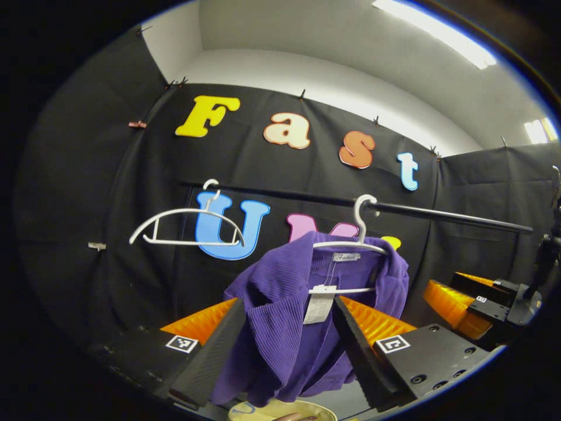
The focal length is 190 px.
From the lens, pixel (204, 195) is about 76 cm away.
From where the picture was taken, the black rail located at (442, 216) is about 22 cm away.
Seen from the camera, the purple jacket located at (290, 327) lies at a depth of 19 cm.
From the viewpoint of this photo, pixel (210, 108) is 82 cm away.
